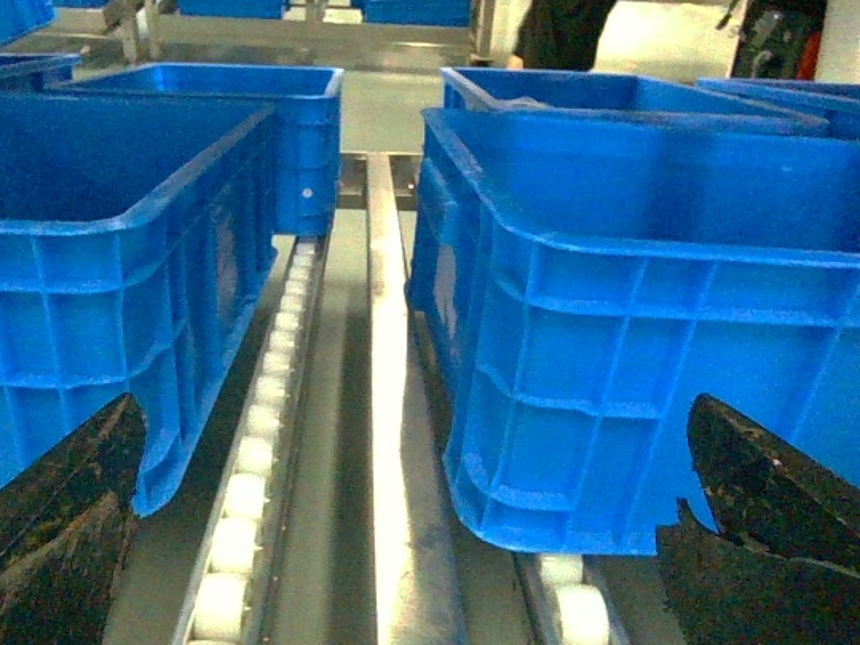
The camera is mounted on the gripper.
whats the distance gripper tips -> the blue crate near column 53, row 254 Answer: 219 mm
